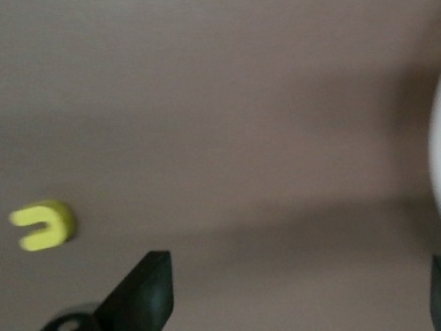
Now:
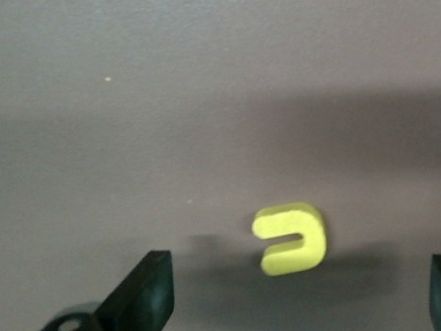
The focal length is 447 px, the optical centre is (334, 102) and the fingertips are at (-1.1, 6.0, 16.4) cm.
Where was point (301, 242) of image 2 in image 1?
[47, 228]
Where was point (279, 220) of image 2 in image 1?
[29, 213]
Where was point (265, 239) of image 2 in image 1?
[22, 226]
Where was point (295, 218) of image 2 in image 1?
[40, 211]
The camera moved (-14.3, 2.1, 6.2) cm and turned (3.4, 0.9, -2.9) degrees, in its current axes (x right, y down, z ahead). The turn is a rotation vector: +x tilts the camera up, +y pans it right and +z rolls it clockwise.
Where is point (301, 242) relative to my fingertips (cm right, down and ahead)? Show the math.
Match in image 1: (47, 228)
Lens distortion: small
Without the rotation = (47, 228) rotated by (-3.4, -0.9, 2.9) degrees = (25, 243)
Disparity in x = 25 − 301 = -276 px
Pixels from centre = 25 − 334 = -309 px
Depth = (focal length × move right − pixels from centre × move ahead) / disparity = (447 × (-14.3) − (-309) × 6.2) / (-276) = (-6392.1 − (-1915.8)) / (-276) = -4476.3 / (-276) = 16.2 cm
Right of the camera = (x − centre x) × depth / focal length = (301 − 334) × 16.2 / 447 = -1.2 cm
Down from the camera = (y − centre y) × depth / focal length = (242 − 102) × 16.2 / 447 = 5.1 cm
From the fingertips = (right, down, depth) − fingertips = (-1.2, 5.1, 16.2) − (-1.1, 6.0, 16.4) = (-0.1, -0.9, -0.2) cm
Would closing now pinch that exact spot? yes
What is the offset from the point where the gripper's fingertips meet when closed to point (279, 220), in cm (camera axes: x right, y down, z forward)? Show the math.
Match in image 1: (29, 213)
Lens distortion: small
Without the rotation = (29, 213) rotated by (-3.4, -0.9, 2.9) degrees = (8, 227)
Disparity in x = 8 − 279 = -271 px
Pixels from centre = 8 − 334 = -326 px
Depth = (focal length × move right − pixels from centre × move ahead) / disparity = (447 × (-14.3) − (-326) × 6.2) / (-271) = (-6392.1 − (-2021.2)) / (-271) = -4370.9 / (-271) = 16.1 cm
Right of the camera = (x − centre x) × depth / focal length = (279 − 334) × 16.1 / 447 = -2.0 cm
Down from the camera = (y − centre y) × depth / focal length = (220 − 102) × 16.1 / 447 = 4.3 cm
From the fingertips = (right, down, depth) − fingertips = (-2.0, 4.3, 16.1) − (-1.1, 6.0, 16.4) = (-0.9, -1.7, -0.3) cm
Would closing now pinch that exact spot? maybe
